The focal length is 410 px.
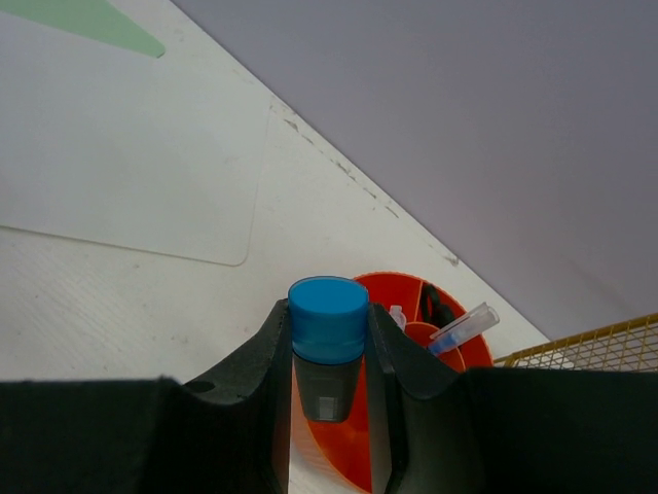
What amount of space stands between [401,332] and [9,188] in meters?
0.36

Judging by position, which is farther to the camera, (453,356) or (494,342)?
(494,342)

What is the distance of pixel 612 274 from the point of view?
34.5 cm

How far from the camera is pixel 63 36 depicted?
39.8 cm

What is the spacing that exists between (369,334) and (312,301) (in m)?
0.03

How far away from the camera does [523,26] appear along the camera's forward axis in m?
0.27

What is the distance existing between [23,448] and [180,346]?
310 mm

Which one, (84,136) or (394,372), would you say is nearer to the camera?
(394,372)

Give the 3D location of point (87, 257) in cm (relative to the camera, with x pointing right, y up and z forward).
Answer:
(-19.9, -0.6, 32.3)

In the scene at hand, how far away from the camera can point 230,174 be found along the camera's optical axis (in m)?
0.40

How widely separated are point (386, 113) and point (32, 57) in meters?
0.34

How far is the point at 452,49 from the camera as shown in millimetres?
306

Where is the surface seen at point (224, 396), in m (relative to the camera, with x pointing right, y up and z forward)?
(-0.018, -0.024, 0.066)

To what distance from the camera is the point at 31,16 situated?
0.40m

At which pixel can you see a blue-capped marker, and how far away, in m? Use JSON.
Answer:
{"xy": [329, 319], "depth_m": 0.129}

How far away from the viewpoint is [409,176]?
1.366ft

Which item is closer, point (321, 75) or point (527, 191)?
point (527, 191)

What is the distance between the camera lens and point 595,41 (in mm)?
249
